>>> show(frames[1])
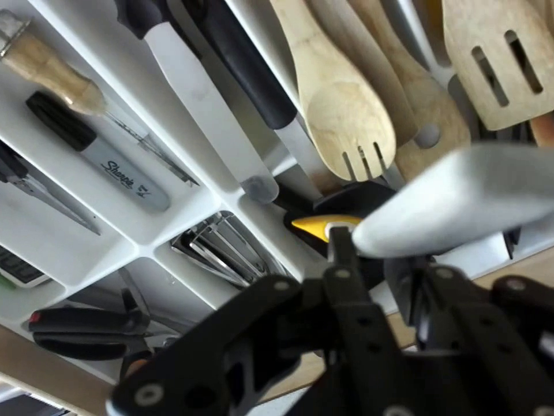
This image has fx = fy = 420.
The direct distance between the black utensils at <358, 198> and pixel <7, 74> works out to 0.285 meters.
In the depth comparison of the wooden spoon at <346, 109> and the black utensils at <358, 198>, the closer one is the wooden spoon.
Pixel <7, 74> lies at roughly 0.316 meters from the camera.
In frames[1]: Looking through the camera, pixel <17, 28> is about 0.280 meters away.
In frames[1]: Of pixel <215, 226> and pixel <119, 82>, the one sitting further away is pixel <215, 226>.
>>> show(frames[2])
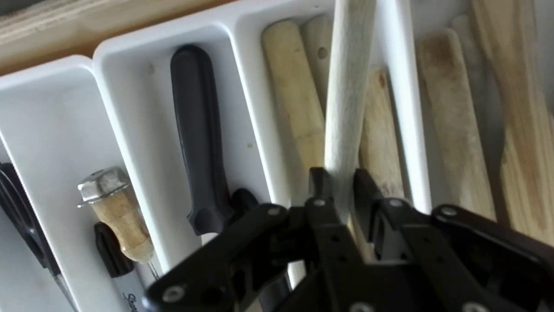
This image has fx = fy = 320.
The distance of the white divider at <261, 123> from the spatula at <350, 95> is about 0.074 meters.
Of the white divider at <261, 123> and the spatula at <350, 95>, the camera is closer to the spatula.
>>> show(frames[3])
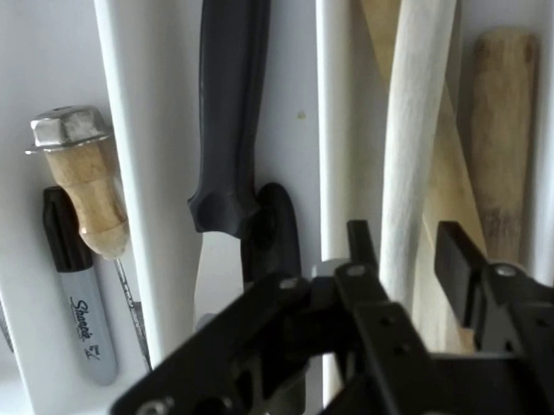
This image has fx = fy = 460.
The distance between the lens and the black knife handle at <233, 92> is 0.212 meters.
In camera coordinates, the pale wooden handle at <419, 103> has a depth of 0.153 meters.
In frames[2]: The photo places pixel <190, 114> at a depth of 0.222 meters.
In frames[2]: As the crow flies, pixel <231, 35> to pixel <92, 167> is 0.176 meters.
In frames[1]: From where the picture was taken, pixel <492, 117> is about 0.302 meters away.
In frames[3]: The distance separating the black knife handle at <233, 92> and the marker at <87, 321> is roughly 0.190 meters.
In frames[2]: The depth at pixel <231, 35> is 0.189 meters.
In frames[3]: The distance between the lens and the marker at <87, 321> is 0.309 meters.
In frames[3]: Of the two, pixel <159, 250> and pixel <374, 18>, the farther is pixel <159, 250>.
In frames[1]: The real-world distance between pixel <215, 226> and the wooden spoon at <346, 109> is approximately 0.179 meters.
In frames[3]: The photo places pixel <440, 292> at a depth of 0.198 meters.
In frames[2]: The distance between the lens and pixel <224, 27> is 0.190 meters.
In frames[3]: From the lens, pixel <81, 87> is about 0.259 meters away.
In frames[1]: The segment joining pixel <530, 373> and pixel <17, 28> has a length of 0.330 meters.
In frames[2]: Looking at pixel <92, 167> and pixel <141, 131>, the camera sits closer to pixel <141, 131>.
